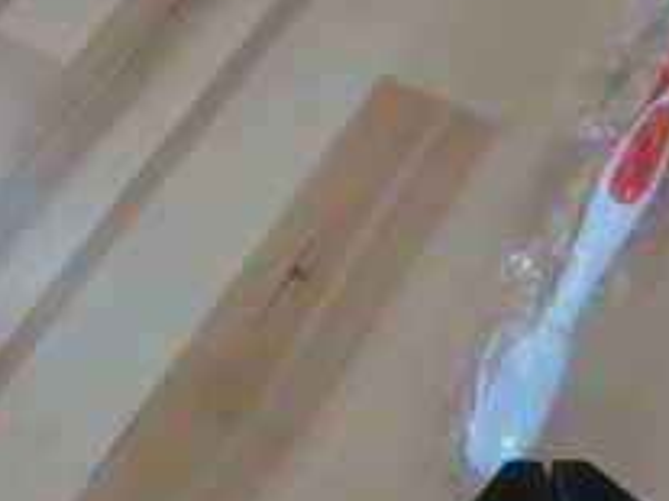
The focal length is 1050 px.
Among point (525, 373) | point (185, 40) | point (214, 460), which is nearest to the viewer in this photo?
point (525, 373)

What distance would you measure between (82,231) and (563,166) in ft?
0.41

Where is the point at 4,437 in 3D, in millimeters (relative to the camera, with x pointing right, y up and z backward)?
(-79, -46, -263)

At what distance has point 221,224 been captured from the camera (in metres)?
0.28

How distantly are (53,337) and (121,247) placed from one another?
0.03 m

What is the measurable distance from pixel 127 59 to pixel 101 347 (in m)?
0.09

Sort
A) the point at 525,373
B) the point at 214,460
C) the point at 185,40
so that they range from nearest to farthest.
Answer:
1. the point at 525,373
2. the point at 214,460
3. the point at 185,40

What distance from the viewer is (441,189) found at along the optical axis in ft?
0.86

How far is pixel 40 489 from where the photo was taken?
0.25m

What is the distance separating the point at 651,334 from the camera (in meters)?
0.23

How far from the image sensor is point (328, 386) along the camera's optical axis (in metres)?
0.24

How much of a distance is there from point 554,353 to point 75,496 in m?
0.12

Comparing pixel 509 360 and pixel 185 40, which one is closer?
pixel 509 360

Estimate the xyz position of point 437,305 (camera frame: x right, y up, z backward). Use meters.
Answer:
(0.025, -0.013, -0.248)

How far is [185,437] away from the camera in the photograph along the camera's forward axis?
250 mm

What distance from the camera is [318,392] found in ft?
0.81

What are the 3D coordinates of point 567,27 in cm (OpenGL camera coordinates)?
(6.1, 5.8, -27.4)

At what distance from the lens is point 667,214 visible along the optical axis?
24.1 cm

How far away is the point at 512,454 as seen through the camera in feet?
0.70

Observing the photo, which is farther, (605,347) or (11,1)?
(11,1)

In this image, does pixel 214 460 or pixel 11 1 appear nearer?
pixel 214 460

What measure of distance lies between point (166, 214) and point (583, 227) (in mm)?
109
